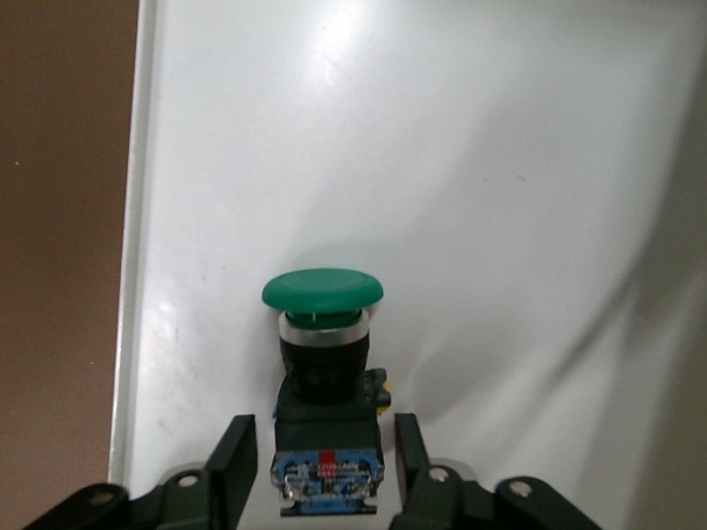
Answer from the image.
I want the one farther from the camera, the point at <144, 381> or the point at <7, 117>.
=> The point at <7, 117> is farther.
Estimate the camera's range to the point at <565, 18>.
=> The point at <565, 18> sits about 15.0 centimetres away.
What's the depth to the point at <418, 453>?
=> Looks like 12.8 centimetres.
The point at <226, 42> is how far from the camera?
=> Roughly 15.1 centimetres from the viewpoint.
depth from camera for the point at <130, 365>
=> Roughly 16.9 centimetres.
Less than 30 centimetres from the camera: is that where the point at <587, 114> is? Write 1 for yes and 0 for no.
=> 1
